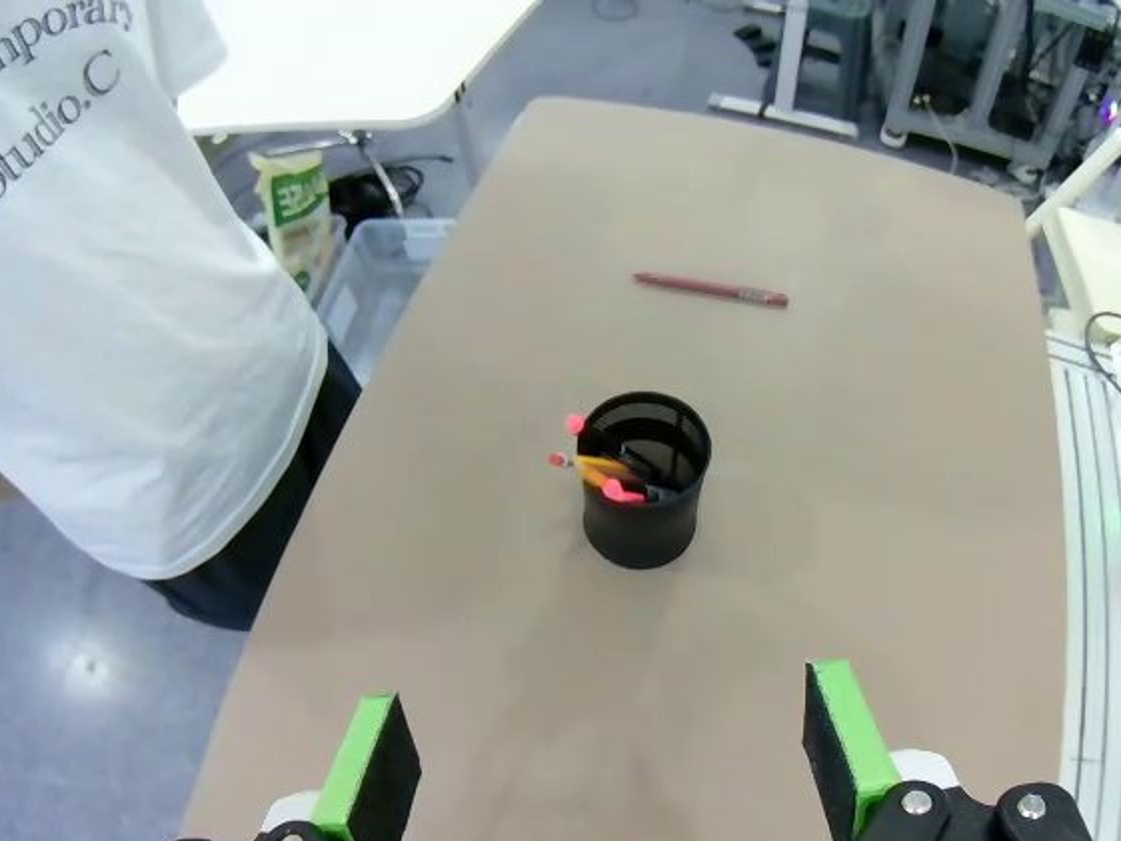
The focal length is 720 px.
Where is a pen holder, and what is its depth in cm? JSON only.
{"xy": [648, 430], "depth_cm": 48.1}
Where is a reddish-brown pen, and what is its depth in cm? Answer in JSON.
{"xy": [746, 294], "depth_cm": 62.3}
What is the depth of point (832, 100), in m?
2.24
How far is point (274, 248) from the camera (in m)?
1.69
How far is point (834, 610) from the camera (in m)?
0.49
